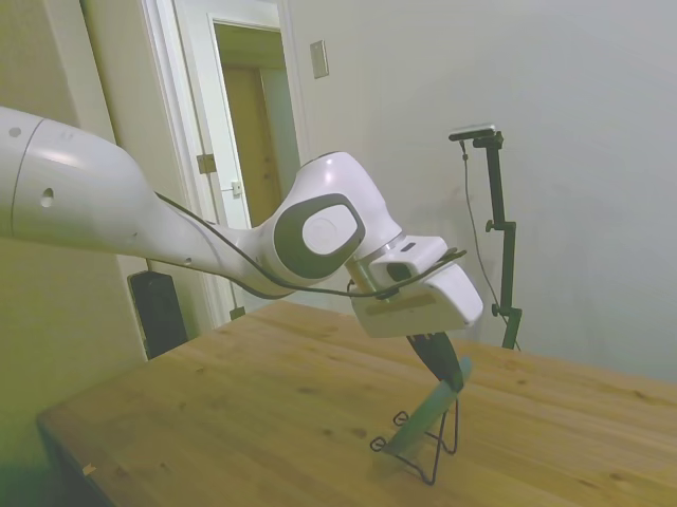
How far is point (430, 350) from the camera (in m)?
0.542
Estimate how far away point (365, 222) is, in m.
0.493
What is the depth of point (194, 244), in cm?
49.3
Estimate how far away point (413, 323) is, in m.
0.528
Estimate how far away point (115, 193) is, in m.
0.363
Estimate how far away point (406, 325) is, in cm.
53.9
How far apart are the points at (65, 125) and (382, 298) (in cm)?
37.4
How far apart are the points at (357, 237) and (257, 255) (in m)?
0.116
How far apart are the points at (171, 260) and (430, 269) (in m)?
0.296
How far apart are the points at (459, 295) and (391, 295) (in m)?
0.088
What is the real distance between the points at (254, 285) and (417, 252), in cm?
20.7
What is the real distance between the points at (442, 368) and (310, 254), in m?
0.247
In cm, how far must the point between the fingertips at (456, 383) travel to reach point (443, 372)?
2.9
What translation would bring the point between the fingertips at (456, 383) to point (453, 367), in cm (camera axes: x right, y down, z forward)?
-0.8, -2.7, -1.5
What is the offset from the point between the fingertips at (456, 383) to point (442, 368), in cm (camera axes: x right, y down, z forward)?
-2.2, -2.5, -1.4
